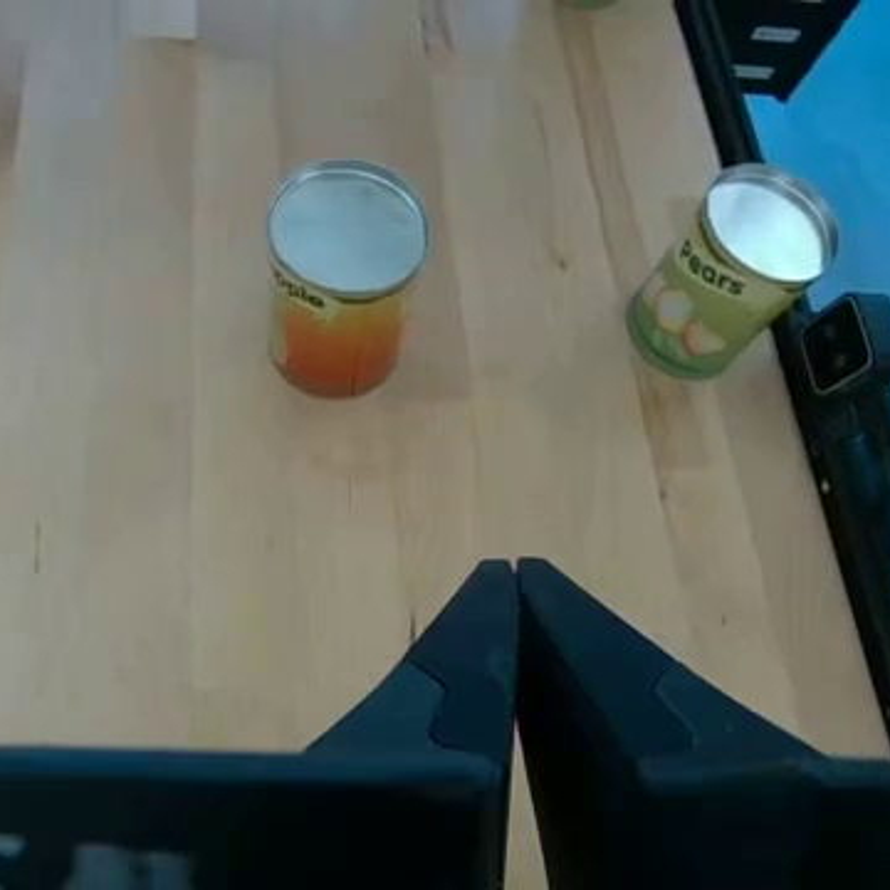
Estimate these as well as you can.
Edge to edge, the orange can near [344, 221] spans 2 inches.
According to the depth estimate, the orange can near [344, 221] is 13 inches from the camera.
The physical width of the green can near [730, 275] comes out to 2 inches.
